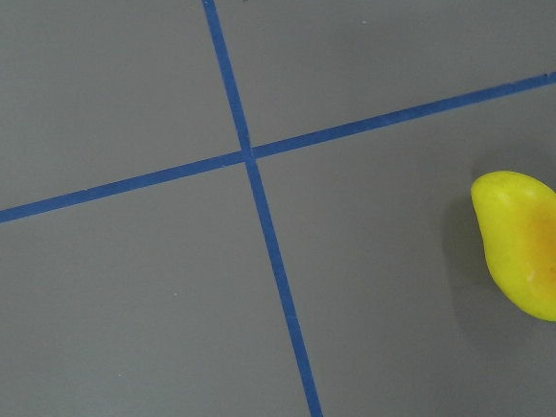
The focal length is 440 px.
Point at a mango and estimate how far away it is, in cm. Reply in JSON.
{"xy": [521, 243], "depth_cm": 34.4}
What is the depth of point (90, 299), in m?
0.383
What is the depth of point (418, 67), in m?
0.393
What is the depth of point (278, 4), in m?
0.392
